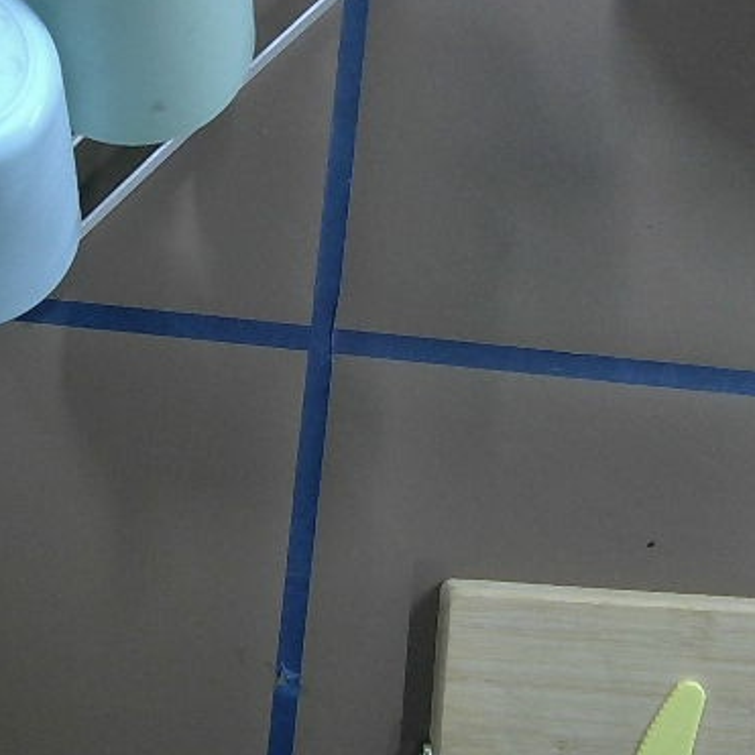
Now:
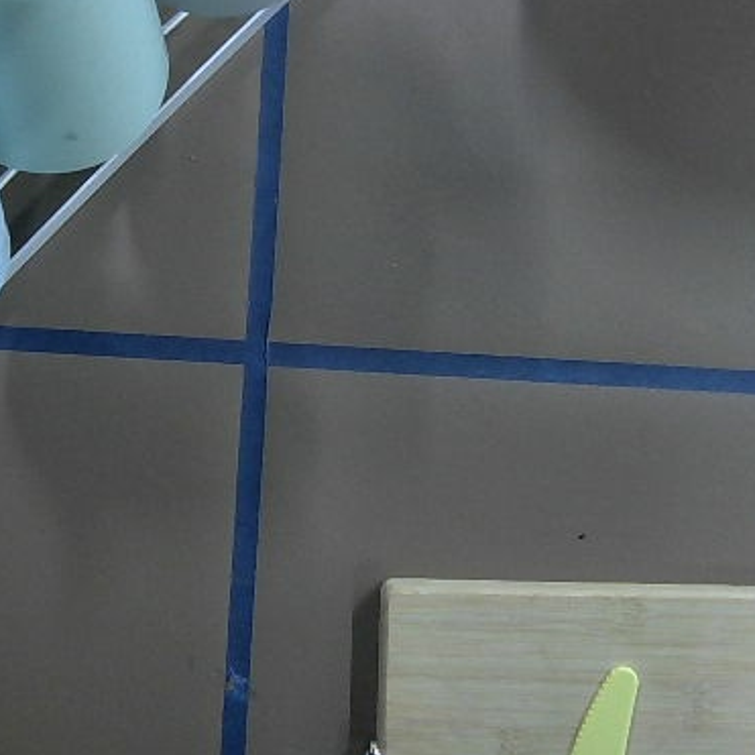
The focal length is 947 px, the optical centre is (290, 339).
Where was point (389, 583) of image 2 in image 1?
[450, 583]
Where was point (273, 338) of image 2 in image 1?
[340, 325]
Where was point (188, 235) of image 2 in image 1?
[255, 213]
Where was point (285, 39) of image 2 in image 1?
[366, 10]
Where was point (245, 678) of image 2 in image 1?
[296, 674]
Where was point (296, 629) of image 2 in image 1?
[351, 627]
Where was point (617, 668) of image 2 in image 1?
[684, 682]
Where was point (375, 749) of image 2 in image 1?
[428, 753]
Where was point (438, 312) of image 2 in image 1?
[513, 305]
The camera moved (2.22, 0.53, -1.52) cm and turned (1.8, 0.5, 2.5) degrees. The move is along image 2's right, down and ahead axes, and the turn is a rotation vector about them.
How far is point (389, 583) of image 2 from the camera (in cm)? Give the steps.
In image 1: (450, 583)
Lens distortion: small
With the camera's turn undone = (450, 583) rotated by (-1.8, -0.5, -2.5) degrees = (454, 607)
Disparity in x = 454 - 389 = 65 px
Pixels from centre = 454 - 290 = 164 px
Depth = (focal length × move right - pixels from centre × move ahead) / disparity = (947 × 2.22 - 164 × (-1.52)) / 65 = (2102.34 - (-249.28)) / 65 = 2351.62 / 65 = 36.2 cm
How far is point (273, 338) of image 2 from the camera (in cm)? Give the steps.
In image 1: (340, 325)
Lens distortion: small
With the camera's turn undone = (340, 325) rotated by (-1.8, -0.5, -2.5) degrees = (332, 353)
Disparity in x = 332 - 273 = 59 px
Pixels from centre = 332 - 290 = 42 px
Depth = (focal length × move right - pixels from centre × move ahead) / disparity = (947 × 2.22 - 42 × (-1.52)) / 59 = (2102.34 - (-63.84)) / 59 = 2166.18 / 59 = 36.7 cm
